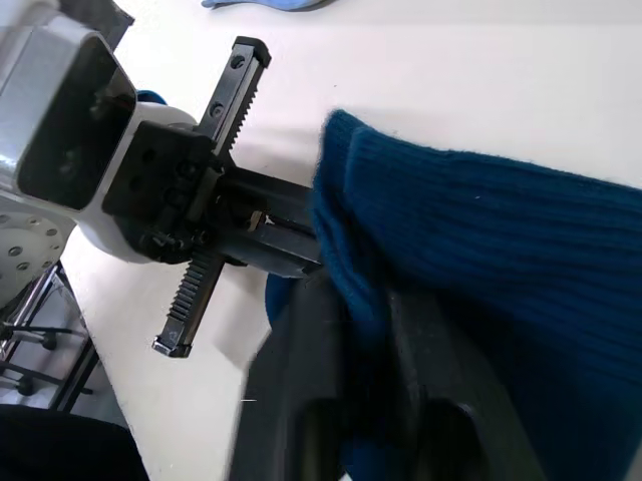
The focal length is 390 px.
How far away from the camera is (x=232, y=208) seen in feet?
0.461

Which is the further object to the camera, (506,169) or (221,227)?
(221,227)

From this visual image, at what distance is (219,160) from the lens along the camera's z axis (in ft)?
0.462

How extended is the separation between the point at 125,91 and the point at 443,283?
0.099m

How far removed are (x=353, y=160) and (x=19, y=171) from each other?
0.251ft

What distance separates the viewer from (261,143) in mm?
221

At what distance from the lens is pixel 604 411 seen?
0.076 metres

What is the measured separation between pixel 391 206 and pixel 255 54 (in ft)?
0.347

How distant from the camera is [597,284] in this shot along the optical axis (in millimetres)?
69

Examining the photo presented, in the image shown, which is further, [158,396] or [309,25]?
[309,25]

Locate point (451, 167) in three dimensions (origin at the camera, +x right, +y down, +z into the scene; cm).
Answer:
(2.2, -1.2, 6.8)

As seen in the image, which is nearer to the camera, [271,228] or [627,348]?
[627,348]

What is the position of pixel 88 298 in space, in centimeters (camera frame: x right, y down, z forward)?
(-17.2, 4.4, 28.7)

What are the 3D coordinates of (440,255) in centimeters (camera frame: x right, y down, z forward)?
(2.2, 0.3, 7.2)

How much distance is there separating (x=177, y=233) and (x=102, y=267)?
0.195 metres

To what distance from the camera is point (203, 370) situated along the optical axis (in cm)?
18.0

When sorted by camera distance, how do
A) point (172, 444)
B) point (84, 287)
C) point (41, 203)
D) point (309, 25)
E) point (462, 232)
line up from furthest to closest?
1. point (84, 287)
2. point (309, 25)
3. point (172, 444)
4. point (41, 203)
5. point (462, 232)

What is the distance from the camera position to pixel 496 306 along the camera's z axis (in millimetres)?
77

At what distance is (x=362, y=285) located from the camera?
69mm

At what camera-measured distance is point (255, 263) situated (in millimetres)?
136

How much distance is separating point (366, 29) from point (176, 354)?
0.182 meters

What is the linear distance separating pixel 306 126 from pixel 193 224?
0.297 ft

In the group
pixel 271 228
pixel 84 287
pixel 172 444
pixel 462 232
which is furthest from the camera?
pixel 84 287
